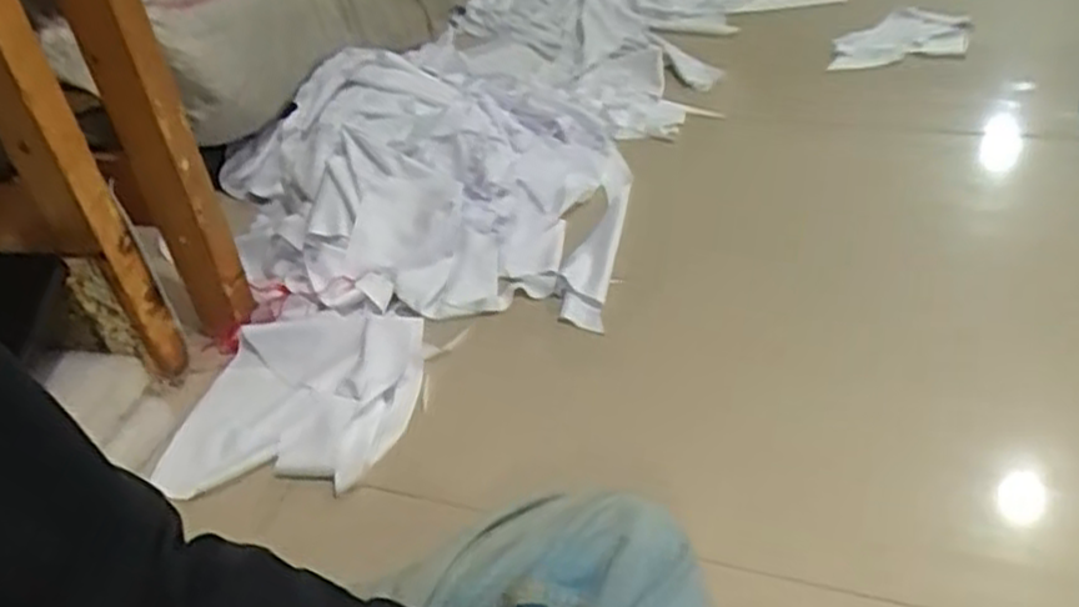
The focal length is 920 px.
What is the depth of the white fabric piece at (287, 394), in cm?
73.6
